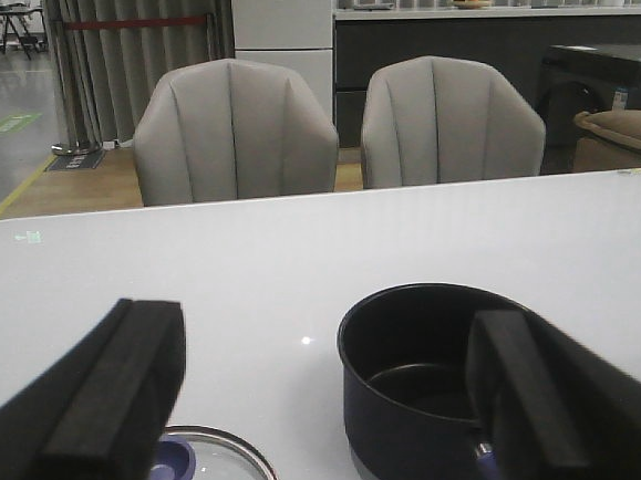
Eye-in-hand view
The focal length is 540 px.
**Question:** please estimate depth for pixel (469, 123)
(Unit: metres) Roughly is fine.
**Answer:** 1.40

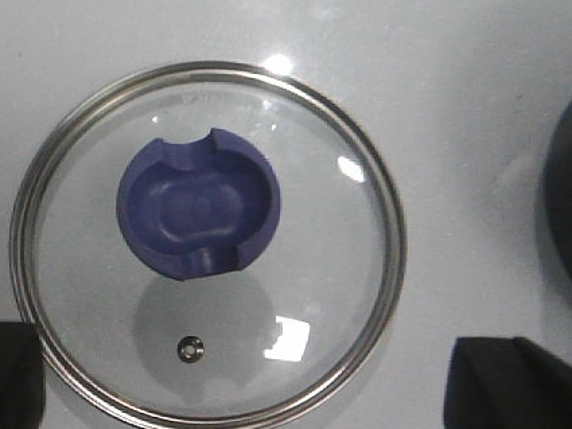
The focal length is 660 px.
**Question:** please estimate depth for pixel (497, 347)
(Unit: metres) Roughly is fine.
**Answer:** 0.10

